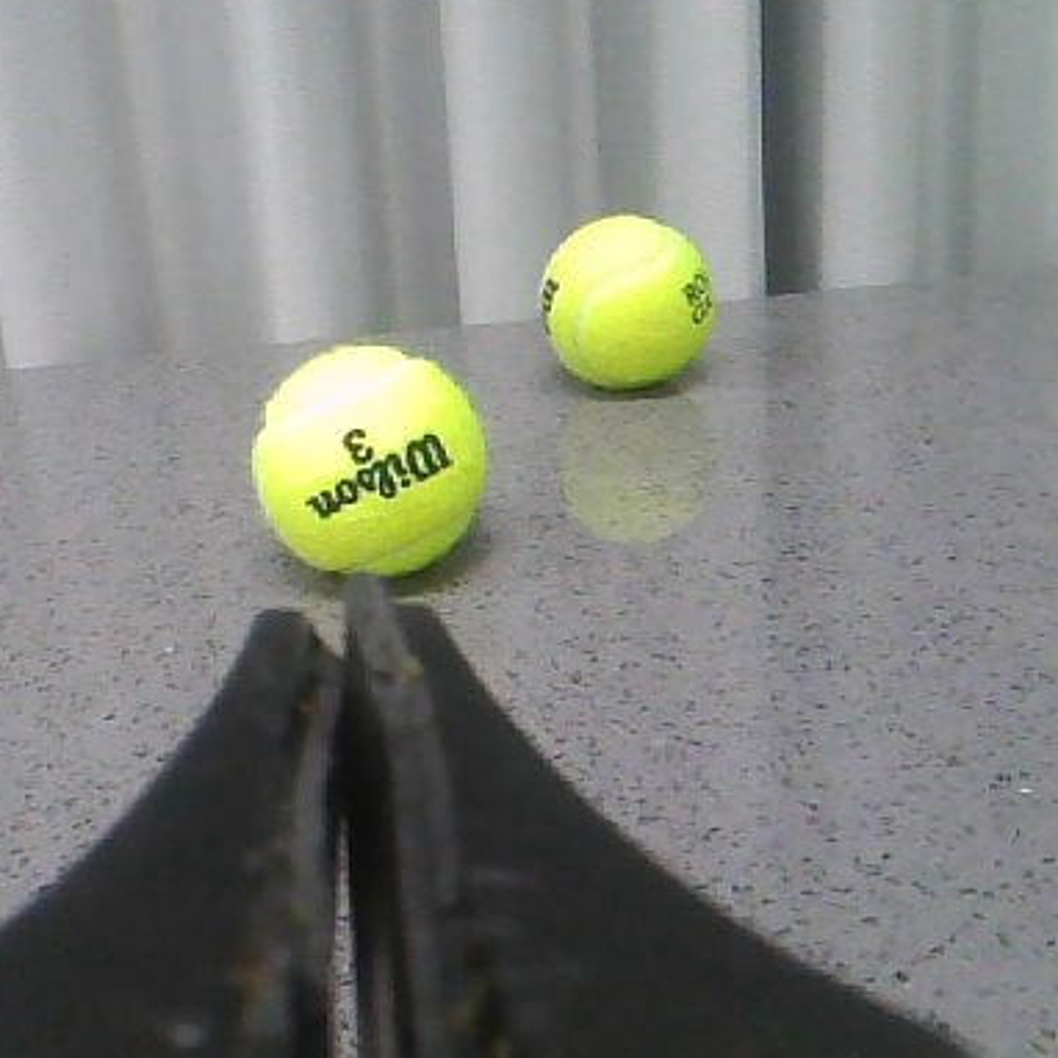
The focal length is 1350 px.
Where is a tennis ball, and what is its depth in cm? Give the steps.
Location: (369, 461)
Opposite edges: (253, 461), (486, 461)
Size in pixels = 486 − 253 = 233 px
Real size ≈ 6.6 cm
Distance = focal length × real size / size in pixels = 1350 × 6.6 / 233 = 38.2 cm
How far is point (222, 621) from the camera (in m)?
0.385
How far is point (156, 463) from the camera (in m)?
0.520
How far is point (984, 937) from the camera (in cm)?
23.7
